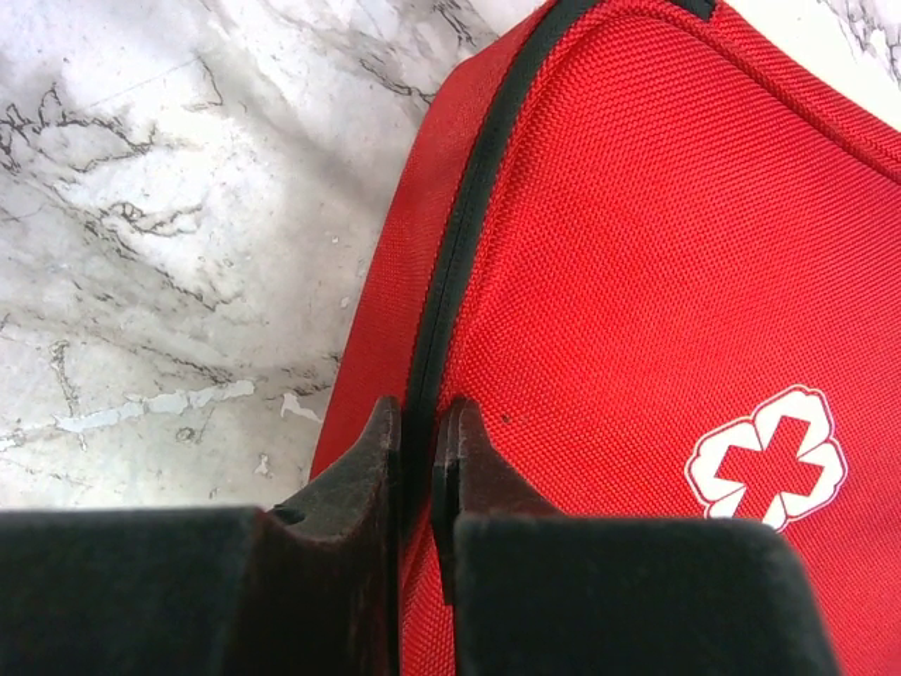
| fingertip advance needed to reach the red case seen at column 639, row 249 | 3.4 cm |
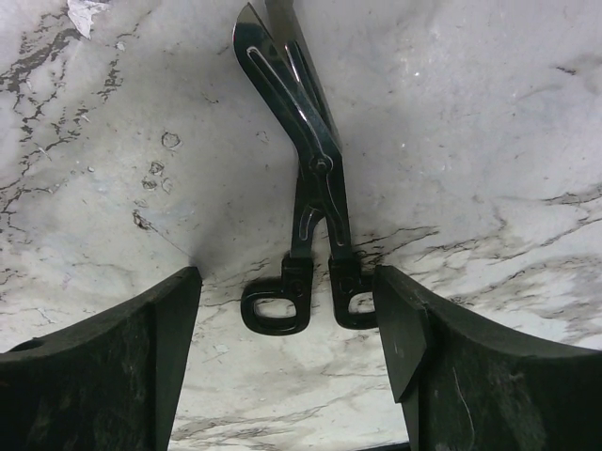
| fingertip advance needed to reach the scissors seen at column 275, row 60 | 1.6 cm |
